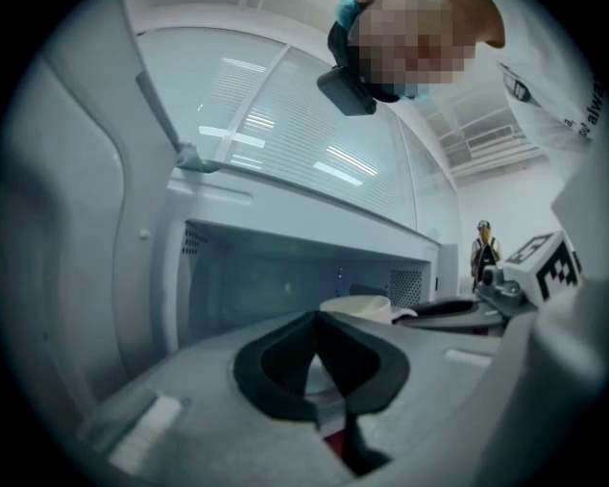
nearer the camera, point (439,205) or point (343,141) - Point (343,141).
extra camera distance point (396,216) compared to point (264,138) - 13.3 in.
camera proximity point (413,178) vs point (320,163) - Point (320,163).
depth reading for point (386,135) - 34.7 in.
d(point (396,216), point (413,178)) - 22.6 in.
true distance point (439,205) to point (386,135) - 43.1 in.
3D distance between point (343,141) and point (320,163) - 9.8 in.
